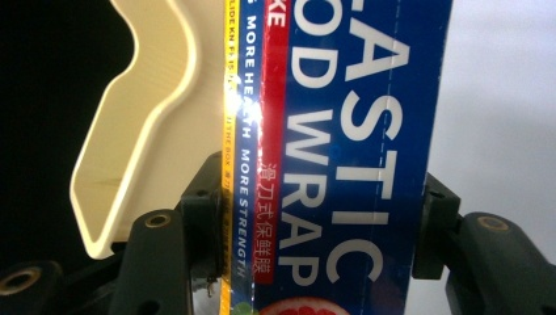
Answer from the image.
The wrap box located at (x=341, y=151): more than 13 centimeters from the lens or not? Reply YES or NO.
NO
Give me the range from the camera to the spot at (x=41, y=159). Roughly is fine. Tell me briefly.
Estimated at 75 centimeters.
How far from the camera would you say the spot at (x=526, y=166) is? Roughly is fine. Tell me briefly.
Close to 19 centimeters.
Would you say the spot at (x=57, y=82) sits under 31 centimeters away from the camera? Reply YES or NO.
NO
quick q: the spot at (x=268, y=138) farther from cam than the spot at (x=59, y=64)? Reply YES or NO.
NO
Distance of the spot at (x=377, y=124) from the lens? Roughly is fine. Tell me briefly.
It's 7 centimeters away.
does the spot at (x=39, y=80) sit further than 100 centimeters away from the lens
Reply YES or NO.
NO
